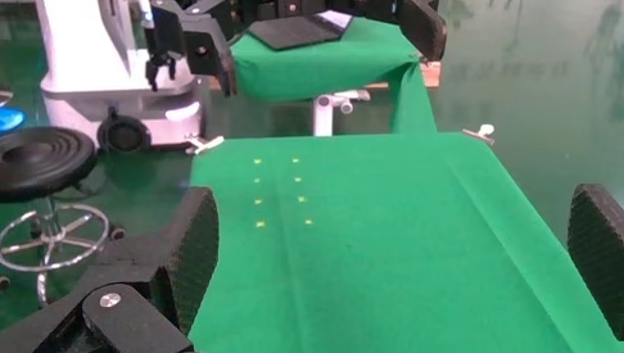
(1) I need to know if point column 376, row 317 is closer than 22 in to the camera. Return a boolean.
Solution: False
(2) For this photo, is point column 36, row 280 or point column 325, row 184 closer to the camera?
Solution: Point column 325, row 184
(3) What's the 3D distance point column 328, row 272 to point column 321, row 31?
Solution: 38.7 in
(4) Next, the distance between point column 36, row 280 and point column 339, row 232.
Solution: 39.5 in
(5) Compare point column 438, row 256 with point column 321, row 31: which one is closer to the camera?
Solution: Point column 438, row 256
